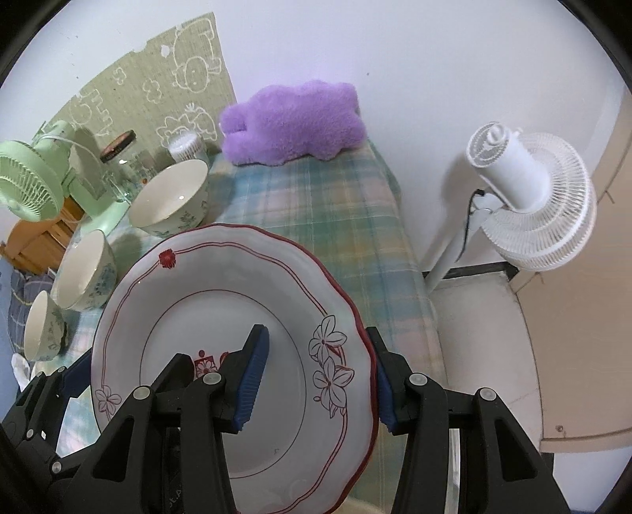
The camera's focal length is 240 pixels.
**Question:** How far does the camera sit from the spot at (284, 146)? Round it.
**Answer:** 13 in

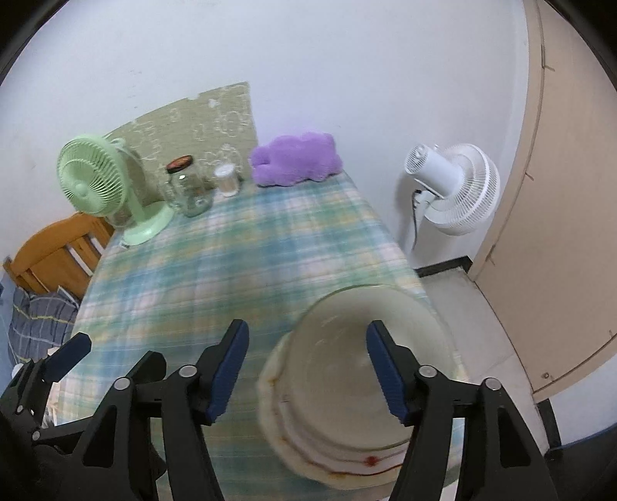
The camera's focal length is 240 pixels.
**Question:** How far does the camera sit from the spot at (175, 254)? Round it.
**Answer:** 18 in

